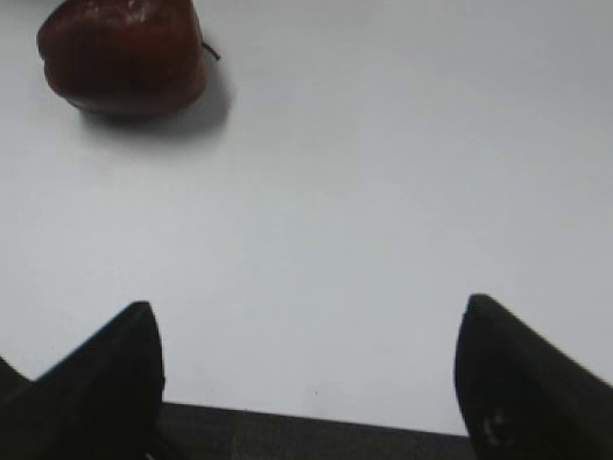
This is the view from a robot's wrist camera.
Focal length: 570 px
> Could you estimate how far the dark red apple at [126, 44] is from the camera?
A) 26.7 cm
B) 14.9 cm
A
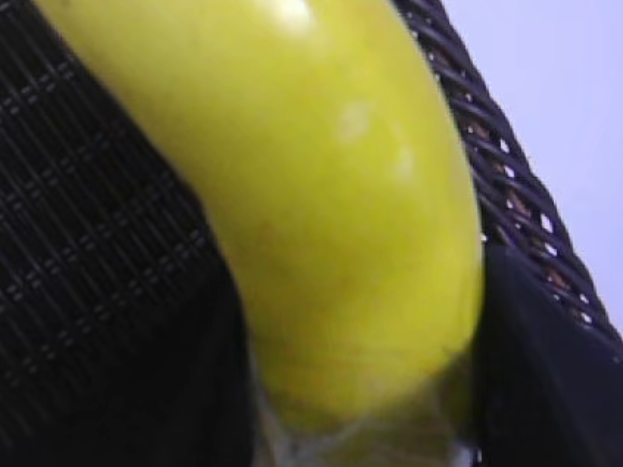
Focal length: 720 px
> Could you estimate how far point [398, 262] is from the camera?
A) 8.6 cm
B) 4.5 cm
A
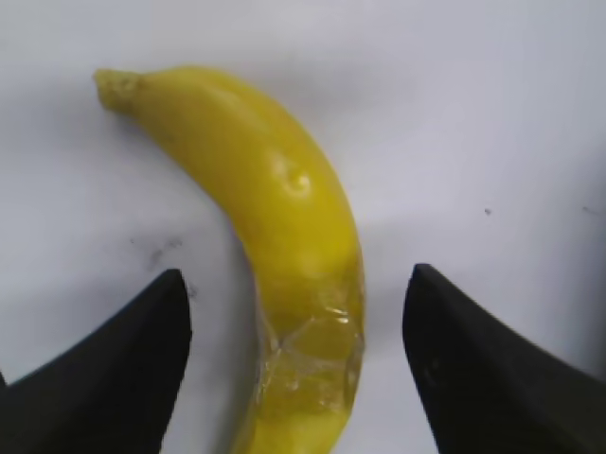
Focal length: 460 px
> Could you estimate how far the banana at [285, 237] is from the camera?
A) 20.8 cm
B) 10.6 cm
B
